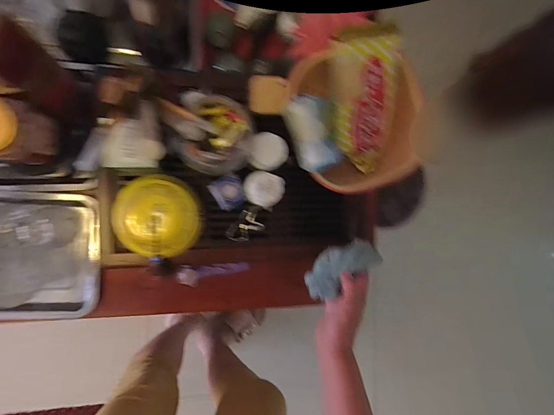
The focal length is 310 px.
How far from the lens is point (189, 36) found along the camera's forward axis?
0.555 meters

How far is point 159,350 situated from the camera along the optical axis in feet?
2.211

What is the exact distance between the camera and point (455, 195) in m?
1.137

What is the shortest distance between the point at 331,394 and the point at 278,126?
1.198 feet

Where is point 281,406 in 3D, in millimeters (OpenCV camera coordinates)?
(9, 400, 630)

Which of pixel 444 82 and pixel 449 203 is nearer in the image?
pixel 449 203

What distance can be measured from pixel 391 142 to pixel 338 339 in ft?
1.009

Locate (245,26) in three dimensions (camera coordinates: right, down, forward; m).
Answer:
(-0.055, -0.313, 0.540)

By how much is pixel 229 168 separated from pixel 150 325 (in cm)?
81.1

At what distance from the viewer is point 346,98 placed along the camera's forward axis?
45.7cm

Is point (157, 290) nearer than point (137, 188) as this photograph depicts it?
No

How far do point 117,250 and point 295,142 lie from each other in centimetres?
32.6

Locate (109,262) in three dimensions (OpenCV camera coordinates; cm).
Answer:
(-26.9, 8.9, 48.6)

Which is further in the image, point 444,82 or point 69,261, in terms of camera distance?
point 444,82

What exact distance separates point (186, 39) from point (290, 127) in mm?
279

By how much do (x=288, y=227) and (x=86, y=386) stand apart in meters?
1.008

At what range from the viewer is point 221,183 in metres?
0.441

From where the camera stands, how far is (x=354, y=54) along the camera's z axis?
0.433 meters

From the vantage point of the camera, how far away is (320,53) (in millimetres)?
453

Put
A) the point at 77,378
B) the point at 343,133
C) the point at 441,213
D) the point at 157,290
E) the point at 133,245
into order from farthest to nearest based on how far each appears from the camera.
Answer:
the point at 441,213, the point at 77,378, the point at 157,290, the point at 343,133, the point at 133,245

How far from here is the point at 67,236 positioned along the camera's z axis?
52.6cm

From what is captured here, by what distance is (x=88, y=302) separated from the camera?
0.527m

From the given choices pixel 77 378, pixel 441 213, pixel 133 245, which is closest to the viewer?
pixel 133 245
